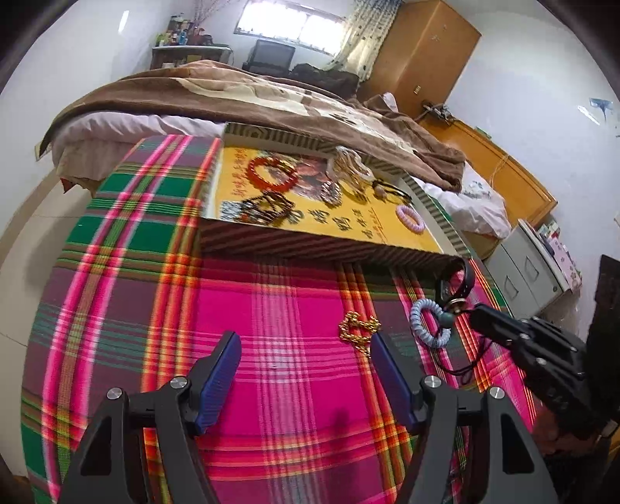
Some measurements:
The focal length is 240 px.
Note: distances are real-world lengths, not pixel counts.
distance from the spot at (377, 233) to the spot at (269, 195): 13.1 centimetres
depth to the spot at (269, 195): 23.2 centimetres
depth at the spot at (364, 243): 19.6 centimetres
the spot at (417, 342) depth estimate: 19.1 centimetres
the spot at (342, 293) camera depth: 19.9 centimetres
the spot at (377, 233) observed depth: 27.0 centimetres
distance from camera to the spot at (375, 142): 84.4 centimetres
